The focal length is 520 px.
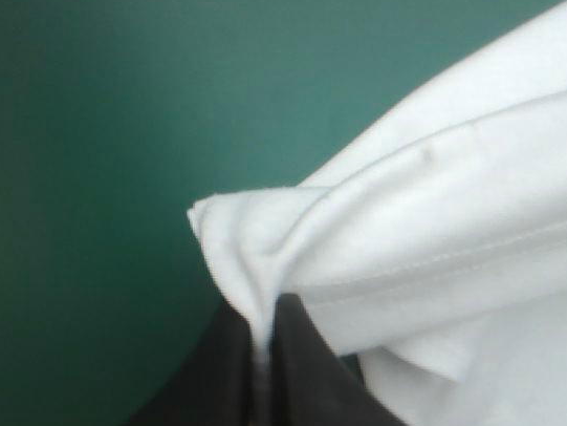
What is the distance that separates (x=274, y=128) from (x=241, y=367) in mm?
105

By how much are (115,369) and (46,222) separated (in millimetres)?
55

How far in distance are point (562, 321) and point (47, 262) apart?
16.1cm

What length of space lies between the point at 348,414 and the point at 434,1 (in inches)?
6.04

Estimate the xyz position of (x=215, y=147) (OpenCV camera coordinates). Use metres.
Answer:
(-0.023, -0.023, 0.176)

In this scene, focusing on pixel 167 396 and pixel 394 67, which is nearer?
pixel 167 396

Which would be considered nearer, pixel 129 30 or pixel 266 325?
pixel 266 325

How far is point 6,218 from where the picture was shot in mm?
177

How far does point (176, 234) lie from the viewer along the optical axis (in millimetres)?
173

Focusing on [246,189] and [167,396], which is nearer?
[167,396]

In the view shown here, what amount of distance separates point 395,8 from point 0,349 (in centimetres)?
17.7

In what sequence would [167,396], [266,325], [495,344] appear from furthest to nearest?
1. [495,344]
2. [266,325]
3. [167,396]

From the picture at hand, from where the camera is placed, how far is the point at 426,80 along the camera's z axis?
175 millimetres

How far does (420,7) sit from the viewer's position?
0.592 feet

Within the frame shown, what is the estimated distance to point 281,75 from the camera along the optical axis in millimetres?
179

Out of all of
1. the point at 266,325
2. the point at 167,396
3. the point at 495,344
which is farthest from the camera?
the point at 495,344

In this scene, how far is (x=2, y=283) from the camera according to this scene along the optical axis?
0.174 metres

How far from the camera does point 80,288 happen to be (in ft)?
0.564

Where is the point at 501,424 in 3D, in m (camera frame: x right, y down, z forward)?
(0.063, 0.061, 0.158)

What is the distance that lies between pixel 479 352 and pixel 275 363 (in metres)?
0.081

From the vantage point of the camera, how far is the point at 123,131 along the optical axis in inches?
7.06

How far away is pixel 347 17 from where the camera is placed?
18.1cm

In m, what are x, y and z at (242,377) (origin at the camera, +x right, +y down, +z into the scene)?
(-0.007, 0.027, 0.086)
